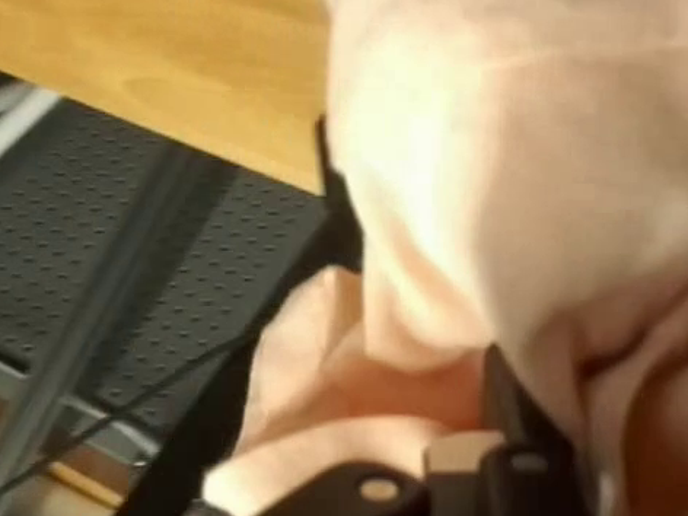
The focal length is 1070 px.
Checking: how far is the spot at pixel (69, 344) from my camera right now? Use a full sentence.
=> In this image, the depth of the spot at pixel (69, 344) is roughly 114.6 centimetres.
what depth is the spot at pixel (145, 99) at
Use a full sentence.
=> Judging by eye, the spot at pixel (145, 99) is 66.5 centimetres from the camera.
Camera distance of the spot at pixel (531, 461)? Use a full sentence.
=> Measured from the camera, the spot at pixel (531, 461) is 12.5 centimetres away.
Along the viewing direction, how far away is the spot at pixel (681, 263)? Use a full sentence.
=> The camera depth at the spot at pixel (681, 263) is 14.4 centimetres.
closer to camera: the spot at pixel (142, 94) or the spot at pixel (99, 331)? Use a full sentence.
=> Of the two, the spot at pixel (142, 94) and the spot at pixel (99, 331), the one nearest the camera is the spot at pixel (142, 94).
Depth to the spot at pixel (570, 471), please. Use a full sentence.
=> In this image, the depth of the spot at pixel (570, 471) is roughly 12.4 centimetres.
